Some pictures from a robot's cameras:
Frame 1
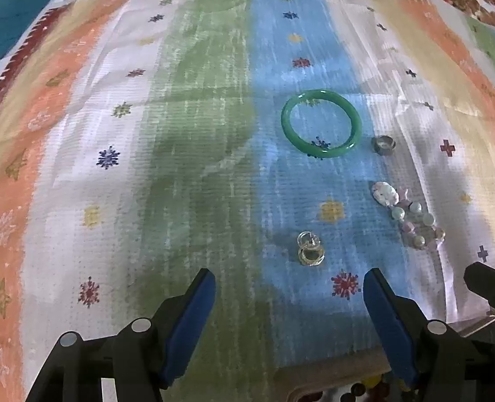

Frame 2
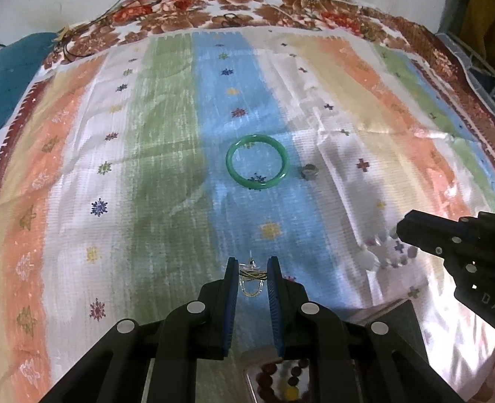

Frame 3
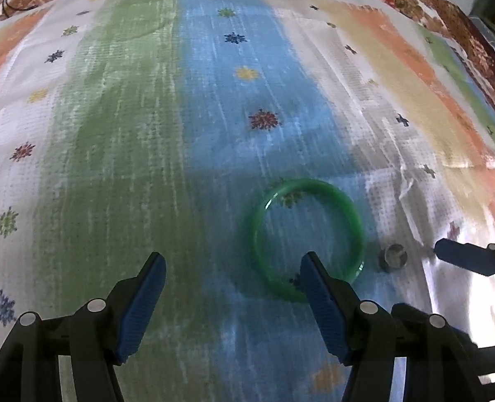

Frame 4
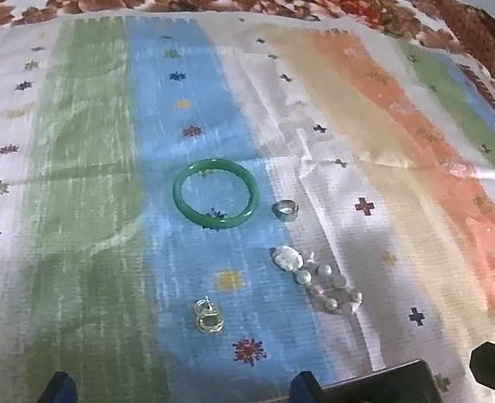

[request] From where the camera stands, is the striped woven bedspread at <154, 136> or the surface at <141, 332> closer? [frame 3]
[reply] I'd say the surface at <141, 332>.
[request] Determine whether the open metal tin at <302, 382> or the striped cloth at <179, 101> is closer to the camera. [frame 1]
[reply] The open metal tin is in front.
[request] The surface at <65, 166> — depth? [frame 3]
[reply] It's about 13.7 cm away.
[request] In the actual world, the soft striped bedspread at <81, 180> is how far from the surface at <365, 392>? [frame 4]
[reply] Straight line: 28.2 cm.
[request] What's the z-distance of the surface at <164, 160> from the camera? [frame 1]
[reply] It's about 21.9 cm away.
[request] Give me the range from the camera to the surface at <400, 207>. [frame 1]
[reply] Around 19.8 cm.
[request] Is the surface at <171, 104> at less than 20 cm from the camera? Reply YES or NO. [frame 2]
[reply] NO.
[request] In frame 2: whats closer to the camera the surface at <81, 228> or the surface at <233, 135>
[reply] The surface at <81, 228>, it seems.
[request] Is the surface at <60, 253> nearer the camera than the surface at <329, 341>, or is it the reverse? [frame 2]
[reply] The surface at <329, 341> is closer to the camera.
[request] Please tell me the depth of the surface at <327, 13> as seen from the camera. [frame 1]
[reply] Around 31.9 cm.
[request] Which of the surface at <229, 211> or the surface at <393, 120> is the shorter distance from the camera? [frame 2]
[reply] the surface at <229, 211>
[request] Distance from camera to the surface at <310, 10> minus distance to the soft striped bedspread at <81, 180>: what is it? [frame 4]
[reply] 41.9 cm farther.
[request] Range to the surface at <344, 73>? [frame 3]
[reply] The depth is 22.3 cm.
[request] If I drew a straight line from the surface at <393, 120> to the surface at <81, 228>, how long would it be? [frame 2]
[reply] 50.1 cm or so.
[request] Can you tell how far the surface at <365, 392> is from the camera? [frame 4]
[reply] The surface at <365, 392> sits about 19.8 cm away.
